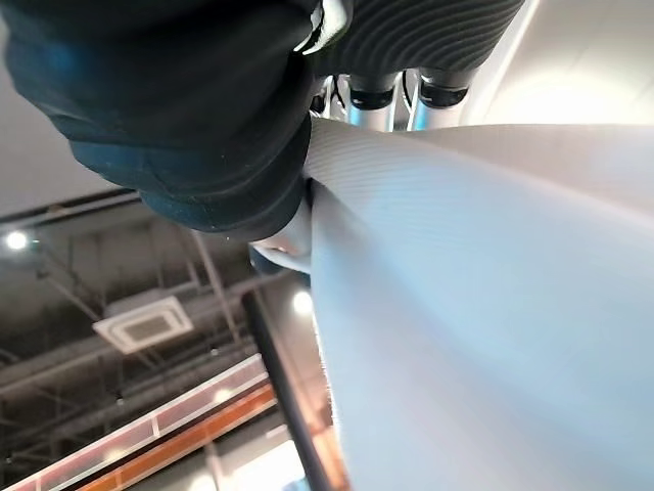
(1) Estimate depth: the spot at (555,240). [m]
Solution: 0.094
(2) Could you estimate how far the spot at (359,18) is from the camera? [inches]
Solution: 3.5
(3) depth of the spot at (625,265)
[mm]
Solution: 77
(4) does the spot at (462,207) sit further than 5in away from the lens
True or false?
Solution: False
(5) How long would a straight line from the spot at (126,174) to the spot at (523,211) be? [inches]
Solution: 4.0
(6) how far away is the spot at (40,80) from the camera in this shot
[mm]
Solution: 59
